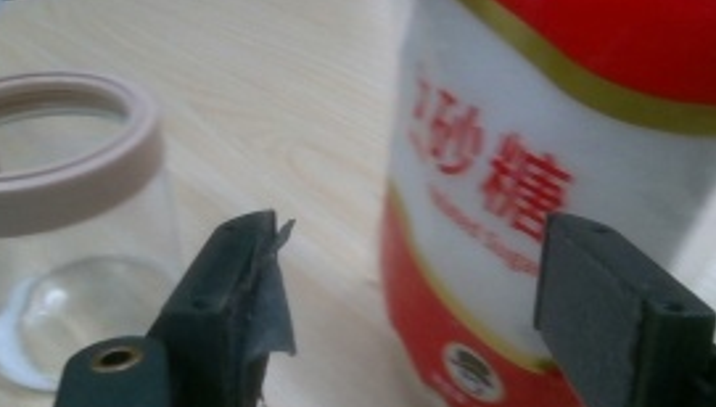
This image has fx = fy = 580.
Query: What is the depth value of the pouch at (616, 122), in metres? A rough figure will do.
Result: The pouch at (616, 122) sits about 0.12 metres away.
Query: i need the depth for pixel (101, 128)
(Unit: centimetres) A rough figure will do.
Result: Around 20 centimetres.
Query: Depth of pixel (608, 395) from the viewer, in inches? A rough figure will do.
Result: Somewhere near 3 inches.
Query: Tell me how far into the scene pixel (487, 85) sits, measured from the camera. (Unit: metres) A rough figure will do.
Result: Maybe 0.14 metres.
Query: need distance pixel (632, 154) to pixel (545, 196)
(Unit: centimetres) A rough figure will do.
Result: About 2 centimetres.
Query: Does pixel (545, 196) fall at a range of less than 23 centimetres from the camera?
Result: yes
